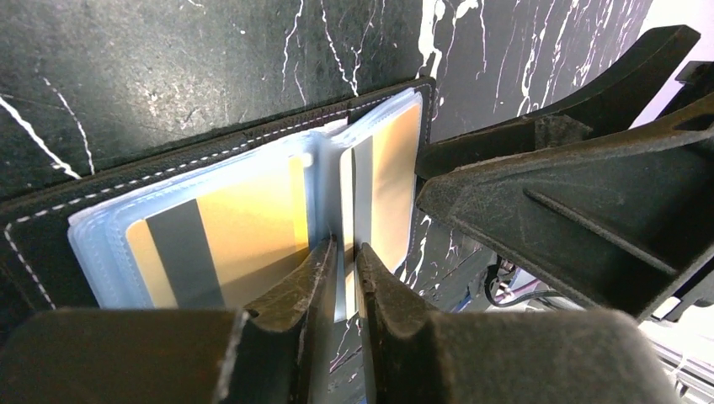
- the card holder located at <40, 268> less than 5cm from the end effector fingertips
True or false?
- false
